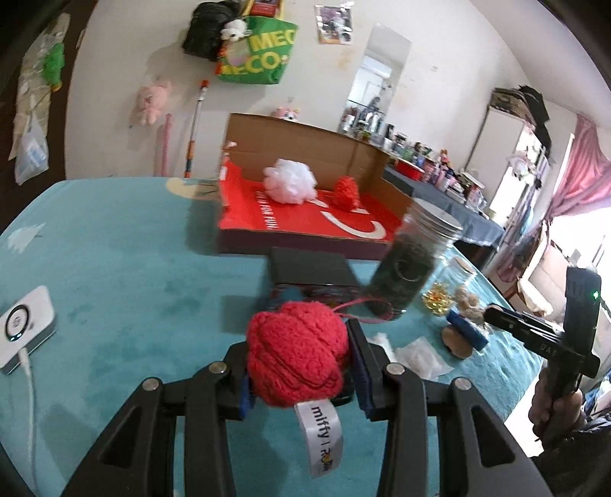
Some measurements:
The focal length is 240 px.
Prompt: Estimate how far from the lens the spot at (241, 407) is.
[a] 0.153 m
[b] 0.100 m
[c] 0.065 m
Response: [c] 0.065 m

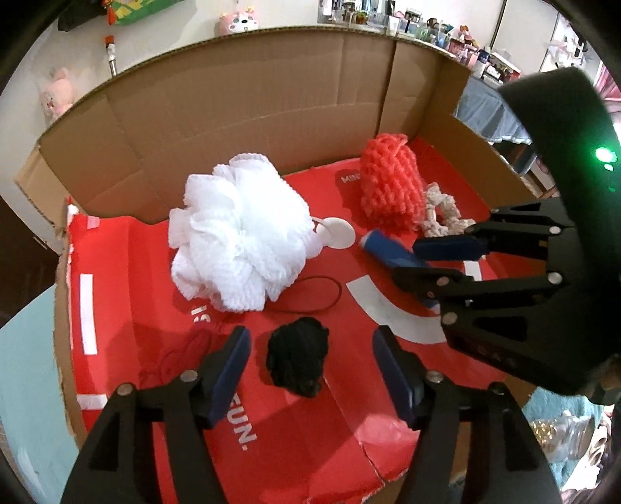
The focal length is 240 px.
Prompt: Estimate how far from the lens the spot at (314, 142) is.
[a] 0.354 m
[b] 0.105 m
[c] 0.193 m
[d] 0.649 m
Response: [c] 0.193 m

